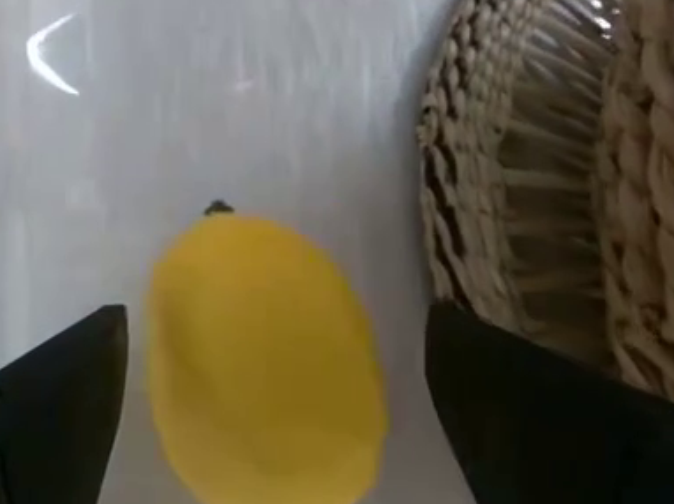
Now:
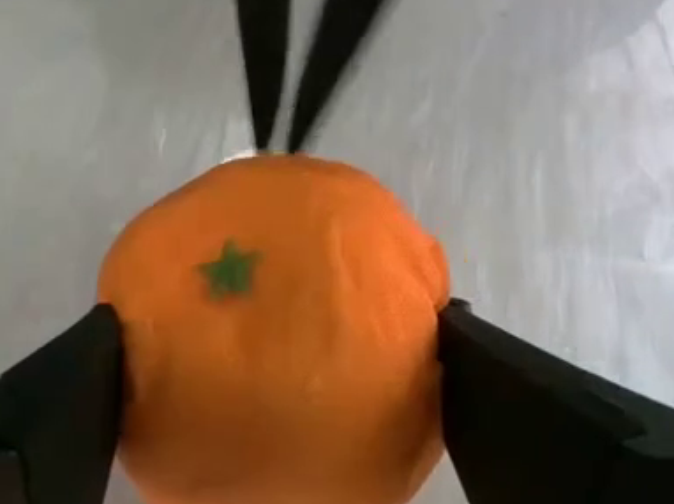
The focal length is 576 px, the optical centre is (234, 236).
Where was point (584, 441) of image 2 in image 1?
on the gripper
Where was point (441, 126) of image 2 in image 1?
out of view
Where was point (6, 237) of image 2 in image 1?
out of view
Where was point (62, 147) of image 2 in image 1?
out of view
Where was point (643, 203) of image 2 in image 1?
out of view
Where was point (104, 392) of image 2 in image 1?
on the gripper
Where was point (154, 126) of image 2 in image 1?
out of view
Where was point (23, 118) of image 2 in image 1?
out of view
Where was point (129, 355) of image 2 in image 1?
on the gripper
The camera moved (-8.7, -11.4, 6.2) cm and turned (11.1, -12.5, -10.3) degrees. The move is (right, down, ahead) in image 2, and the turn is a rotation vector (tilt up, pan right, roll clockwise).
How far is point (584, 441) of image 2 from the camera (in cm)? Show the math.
In image 1: it moves with the camera, so can't triangulate
Estimated depth ≈ 6.7 cm
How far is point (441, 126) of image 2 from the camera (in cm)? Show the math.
In image 1: out of view, so can't triangulate
Estimated depth ≈ 19.2 cm
